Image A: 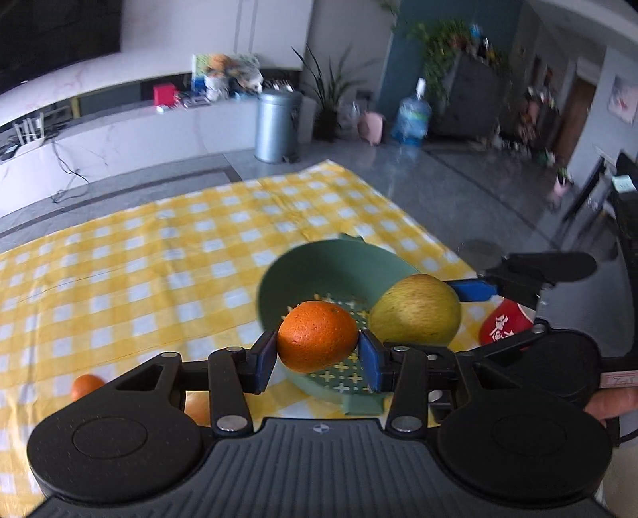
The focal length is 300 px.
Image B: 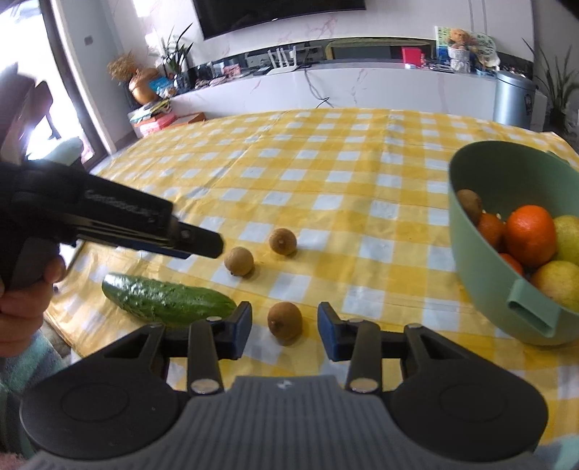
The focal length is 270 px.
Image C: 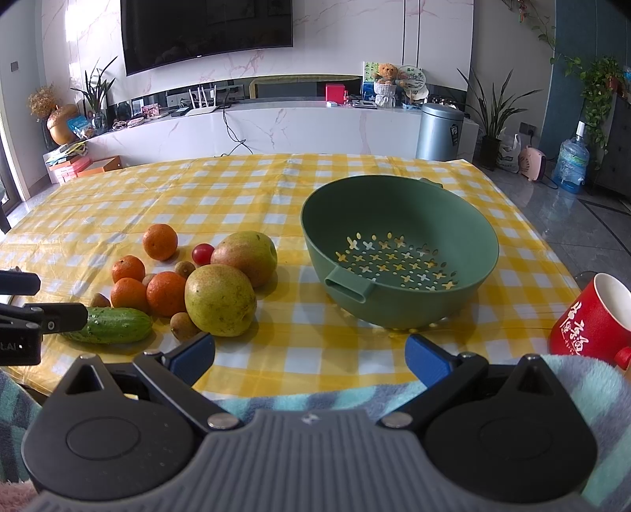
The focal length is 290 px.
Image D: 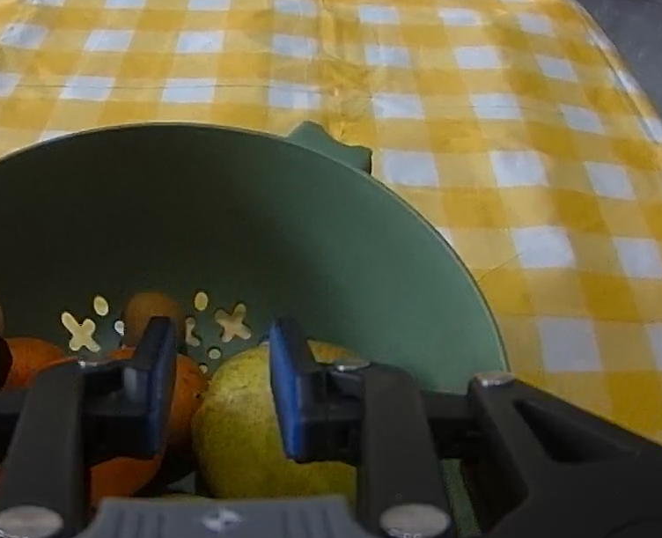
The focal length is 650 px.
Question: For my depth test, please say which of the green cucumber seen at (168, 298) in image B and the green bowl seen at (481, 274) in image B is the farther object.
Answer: the green cucumber

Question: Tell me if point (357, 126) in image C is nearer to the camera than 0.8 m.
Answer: no

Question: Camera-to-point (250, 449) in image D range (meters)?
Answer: 0.18 m

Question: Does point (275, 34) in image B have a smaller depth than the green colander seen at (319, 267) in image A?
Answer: no

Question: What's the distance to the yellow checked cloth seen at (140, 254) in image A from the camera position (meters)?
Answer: 0.39 m

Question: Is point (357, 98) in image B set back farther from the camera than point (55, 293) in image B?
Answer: yes

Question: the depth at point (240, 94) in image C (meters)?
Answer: 1.74 m

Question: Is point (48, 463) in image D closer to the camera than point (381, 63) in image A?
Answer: yes

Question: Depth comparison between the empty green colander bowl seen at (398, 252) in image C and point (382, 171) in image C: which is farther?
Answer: point (382, 171) in image C

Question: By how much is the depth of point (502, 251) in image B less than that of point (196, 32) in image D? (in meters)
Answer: 0.25 m

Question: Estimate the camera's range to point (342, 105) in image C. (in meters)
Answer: 1.60 m

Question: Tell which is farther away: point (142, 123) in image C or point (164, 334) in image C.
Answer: point (142, 123) in image C

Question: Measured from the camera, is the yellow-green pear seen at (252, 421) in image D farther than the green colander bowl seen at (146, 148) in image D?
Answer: no

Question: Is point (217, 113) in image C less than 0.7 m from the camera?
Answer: no

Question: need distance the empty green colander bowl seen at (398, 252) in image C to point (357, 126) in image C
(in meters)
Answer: 1.52 m

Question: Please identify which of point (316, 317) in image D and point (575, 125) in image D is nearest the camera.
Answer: point (316, 317) in image D

